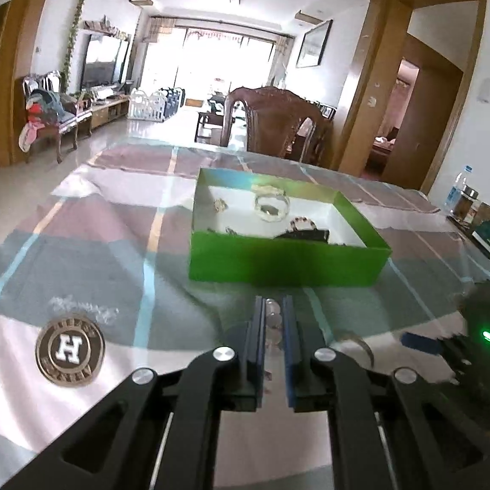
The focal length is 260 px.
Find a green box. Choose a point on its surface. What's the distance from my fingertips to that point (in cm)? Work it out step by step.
Where the fingertips would meet: at (271, 305), depth ≈ 13.1 cm
Green box: at (220, 257), depth ≈ 29.2 cm
Ahead = object depth - fingertip depth = 29.2 - 13.1 = 16.1 cm
Right of the fingertips ≈ -5.8 cm
Down from the fingertips ≈ -1.1 cm
Straight-line distance = √(ahead² + right² + down²) = √(16.1² + (-5.8)² + (-1.1)²) = 17.1 cm
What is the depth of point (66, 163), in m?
2.072
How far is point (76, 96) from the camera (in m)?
2.389
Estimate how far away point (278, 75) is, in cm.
516.6
